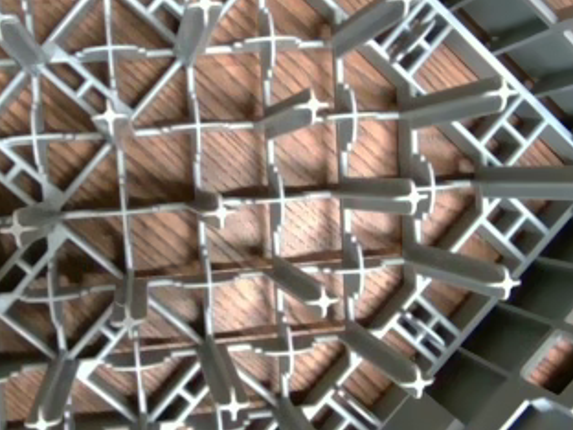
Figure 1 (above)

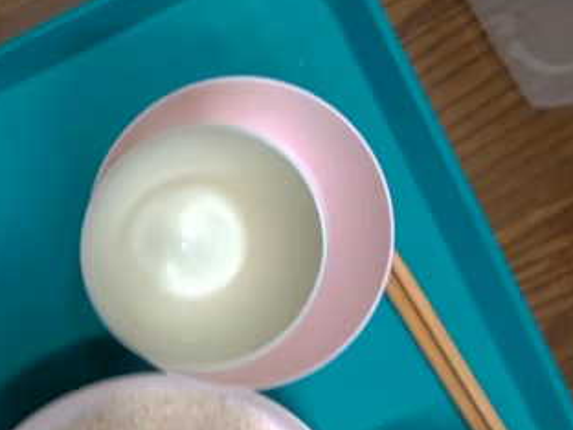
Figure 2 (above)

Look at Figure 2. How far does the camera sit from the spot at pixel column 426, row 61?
12.0 inches

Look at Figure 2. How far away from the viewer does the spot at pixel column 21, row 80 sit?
9.9 inches

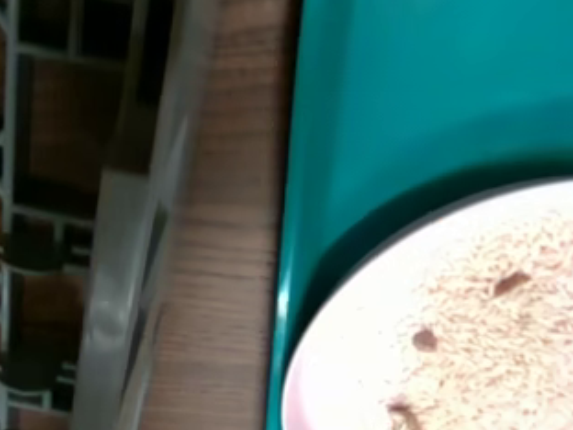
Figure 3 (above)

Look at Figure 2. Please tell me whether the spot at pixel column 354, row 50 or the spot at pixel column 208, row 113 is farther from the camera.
the spot at pixel column 354, row 50

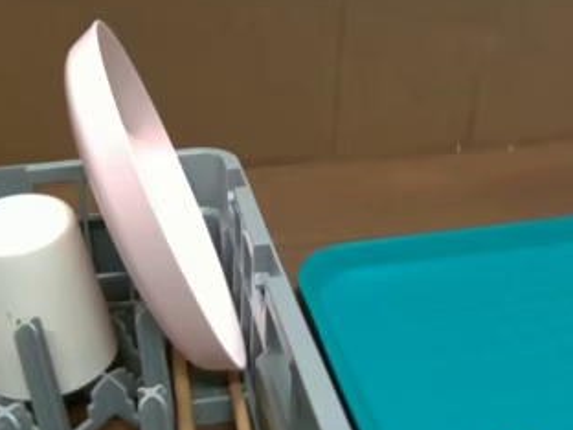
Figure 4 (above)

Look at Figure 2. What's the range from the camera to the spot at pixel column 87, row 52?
10.3 inches

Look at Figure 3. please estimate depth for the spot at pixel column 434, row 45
7.5 inches

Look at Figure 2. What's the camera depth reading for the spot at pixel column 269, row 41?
11.1 inches

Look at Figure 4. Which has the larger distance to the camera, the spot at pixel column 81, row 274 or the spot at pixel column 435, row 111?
the spot at pixel column 435, row 111

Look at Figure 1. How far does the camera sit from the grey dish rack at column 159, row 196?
11.6 inches

